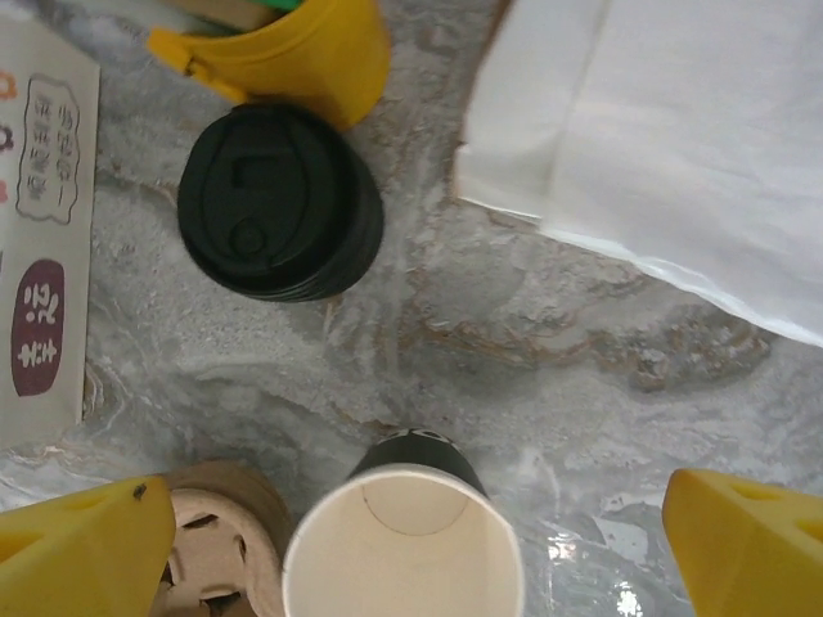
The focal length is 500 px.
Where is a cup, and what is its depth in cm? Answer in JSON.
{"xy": [406, 553], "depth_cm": 27.0}
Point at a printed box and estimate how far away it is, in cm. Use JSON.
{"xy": [39, 219], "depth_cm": 25.3}
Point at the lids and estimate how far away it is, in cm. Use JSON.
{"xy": [277, 199], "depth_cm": 21.2}
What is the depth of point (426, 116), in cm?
28.1
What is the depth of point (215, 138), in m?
0.217
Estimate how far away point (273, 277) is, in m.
0.218
